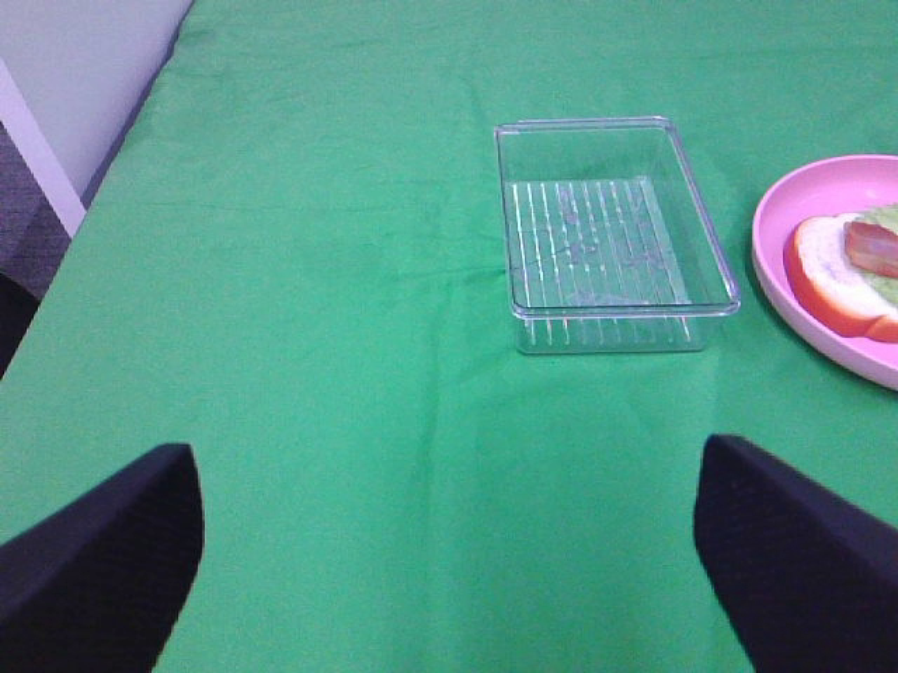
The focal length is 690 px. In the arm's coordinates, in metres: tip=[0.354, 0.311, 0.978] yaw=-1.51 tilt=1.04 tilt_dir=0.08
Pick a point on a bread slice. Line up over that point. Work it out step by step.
Bread slice: pixel (831, 288)
Going straight down, the gripper lands: below the image
Error right in the image ≈ 0.245 m
Error up in the image ≈ 0.237 m
Image right, in the arm's axes = (cos(yaw), sin(yaw)) = (cos(-1.51), sin(-1.51)) = (0.061, -0.998)
Image up, in the arm's axes = (-sin(yaw), cos(yaw)) = (0.998, 0.061)
Move = error right × image right + error up × image up = 0.245 × (0.061, -0.998) + 0.237 × (0.998, 0.061) = (0.251, -0.230) m
Target = tip + move = (0.354, 0.311) + (0.251, -0.230) = (0.605, 0.081) m
Distance to move = √(0.251² + (-0.230)²) = 0.340 m
Lined up before the move (within 0.02 m)? 0.340 ≥ 0.02, so no
